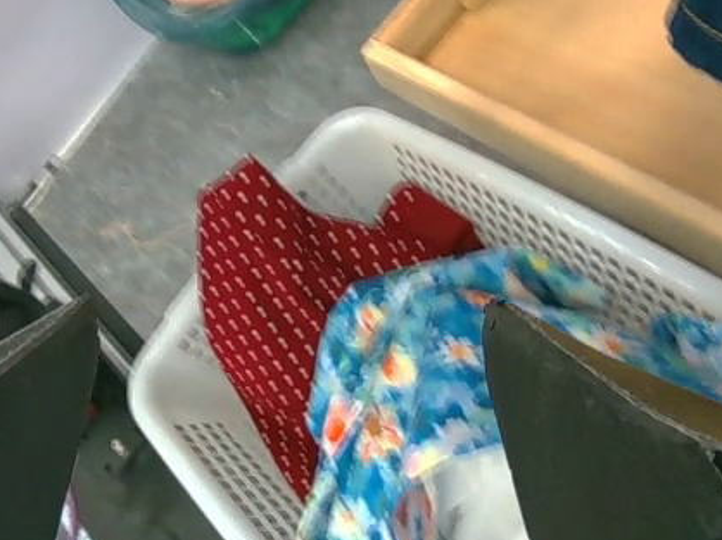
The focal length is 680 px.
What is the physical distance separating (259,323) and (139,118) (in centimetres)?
37.2

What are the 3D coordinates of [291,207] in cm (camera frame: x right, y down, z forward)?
(-4.5, -3.9, 42.3)

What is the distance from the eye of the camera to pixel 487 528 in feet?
1.15

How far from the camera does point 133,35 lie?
2.502 feet

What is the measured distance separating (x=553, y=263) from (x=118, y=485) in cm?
38.4

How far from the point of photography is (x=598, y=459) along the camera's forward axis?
98 millimetres

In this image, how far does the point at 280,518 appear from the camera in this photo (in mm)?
419

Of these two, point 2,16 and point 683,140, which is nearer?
point 683,140

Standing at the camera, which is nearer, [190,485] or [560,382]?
[560,382]

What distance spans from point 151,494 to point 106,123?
40.6cm

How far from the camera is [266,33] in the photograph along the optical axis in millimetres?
647

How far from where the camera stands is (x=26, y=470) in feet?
0.35

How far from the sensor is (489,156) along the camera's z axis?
537 millimetres

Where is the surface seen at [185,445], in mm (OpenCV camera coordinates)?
(-111, 111, 426)

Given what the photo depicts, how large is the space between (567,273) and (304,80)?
0.34m

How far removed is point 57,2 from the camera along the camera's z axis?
704 mm

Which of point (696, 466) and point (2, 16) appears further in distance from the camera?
point (2, 16)

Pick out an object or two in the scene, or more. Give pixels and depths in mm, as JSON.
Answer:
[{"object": "skirt", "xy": [275, 275], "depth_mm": 423}]
